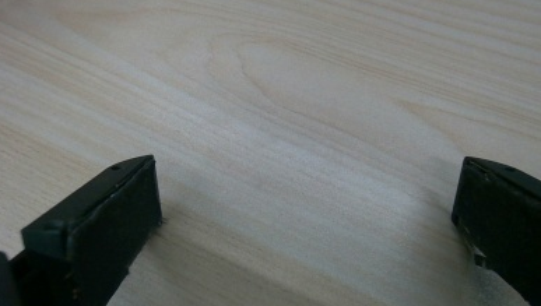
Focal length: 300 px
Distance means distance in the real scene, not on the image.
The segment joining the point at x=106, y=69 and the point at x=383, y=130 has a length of 13 cm.
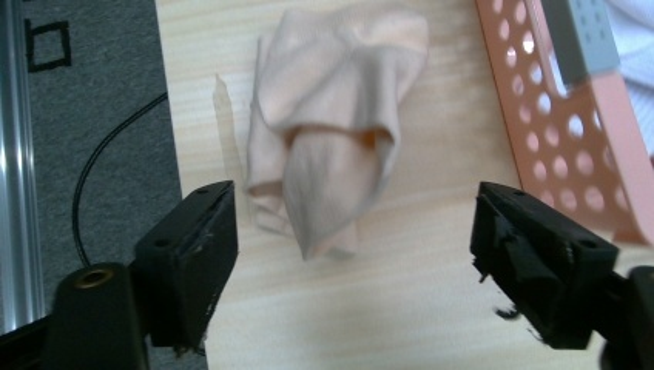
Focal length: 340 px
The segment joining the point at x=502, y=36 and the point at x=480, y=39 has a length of 2 cm.
